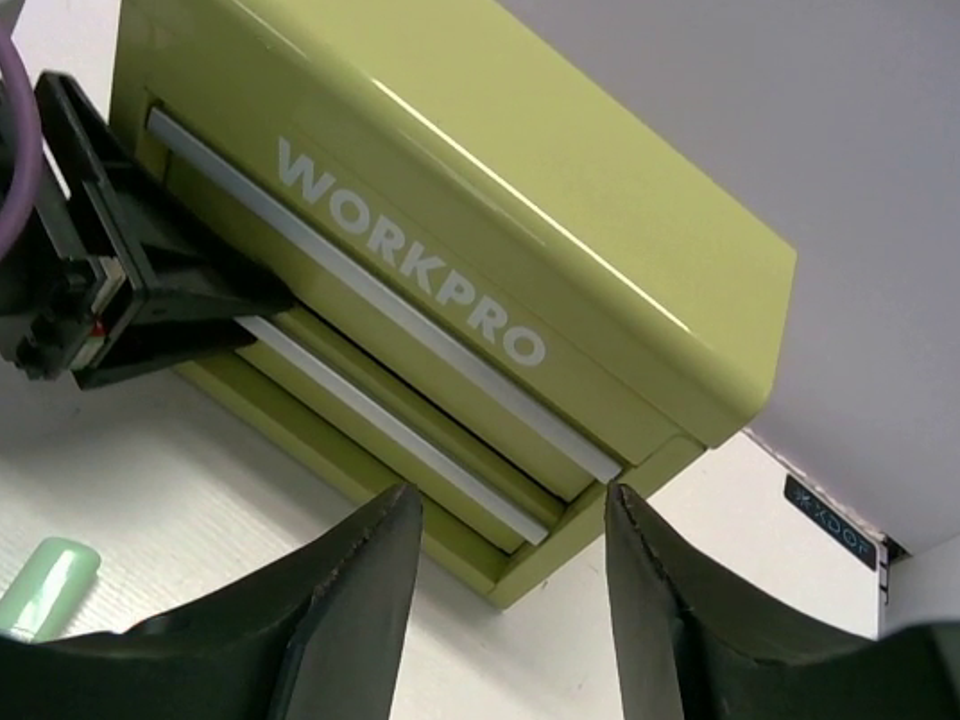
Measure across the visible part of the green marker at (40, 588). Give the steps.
Real size ≈ 2.5 cm
Edge pixels: (19, 575), (74, 611)
Apparent size = sqrt((74 - 19)^2 + (611 - 575)^2) = 66 px
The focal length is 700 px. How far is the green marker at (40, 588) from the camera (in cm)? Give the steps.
Depth = focal length * real size / apparent size = 700 * 2.5 / 66 = 26.5 cm
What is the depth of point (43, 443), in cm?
31.6
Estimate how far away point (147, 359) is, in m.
0.304
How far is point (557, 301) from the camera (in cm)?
26.1
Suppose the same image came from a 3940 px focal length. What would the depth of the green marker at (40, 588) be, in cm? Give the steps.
Depth = focal length * real size / apparent size = 3940 * 2.5 / 66 = 149.2 cm
